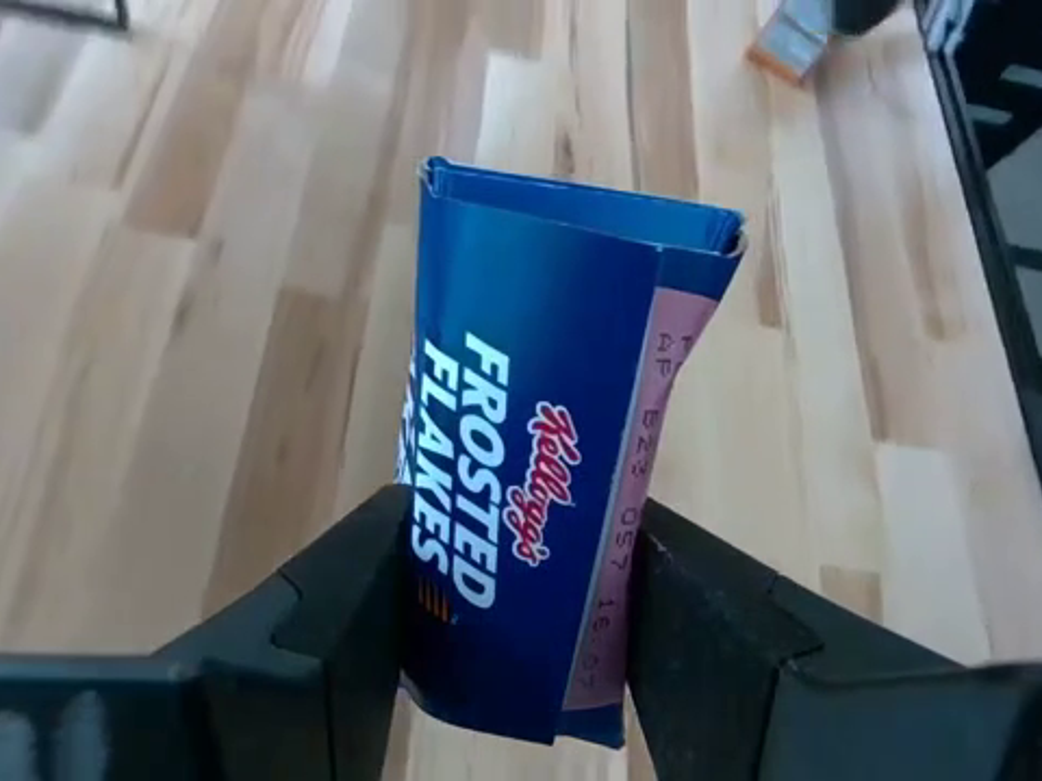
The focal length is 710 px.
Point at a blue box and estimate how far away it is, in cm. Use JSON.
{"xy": [498, 649], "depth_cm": 8.5}
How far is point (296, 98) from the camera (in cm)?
39.2
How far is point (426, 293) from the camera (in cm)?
8.1
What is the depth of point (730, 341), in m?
0.373
